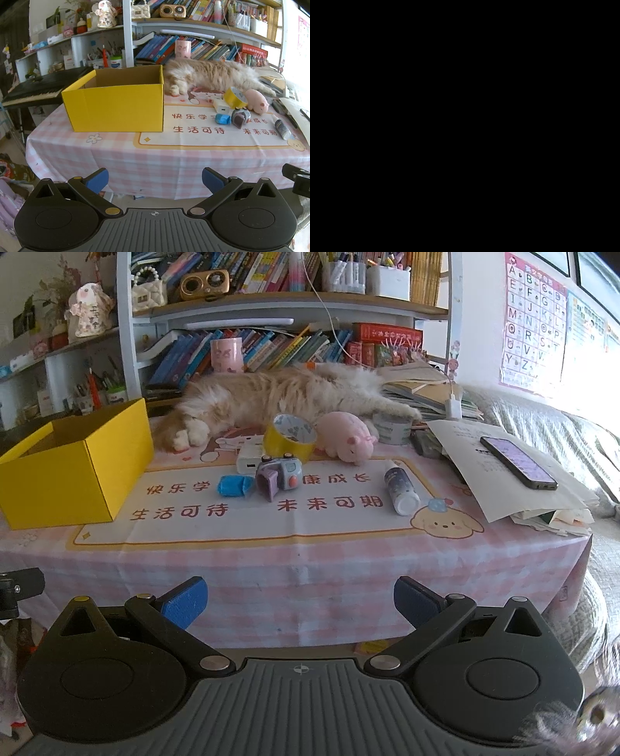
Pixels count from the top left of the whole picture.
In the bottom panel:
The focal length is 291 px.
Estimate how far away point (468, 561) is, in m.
0.28
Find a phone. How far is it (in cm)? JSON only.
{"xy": [517, 461], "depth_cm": 35.3}
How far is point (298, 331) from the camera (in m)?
0.72
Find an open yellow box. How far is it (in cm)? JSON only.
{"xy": [73, 469], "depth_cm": 27.0}
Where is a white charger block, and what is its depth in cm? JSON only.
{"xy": [248, 459], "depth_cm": 41.3}
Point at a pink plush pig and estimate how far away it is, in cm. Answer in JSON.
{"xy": [348, 436], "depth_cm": 41.3}
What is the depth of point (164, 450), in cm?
51.3
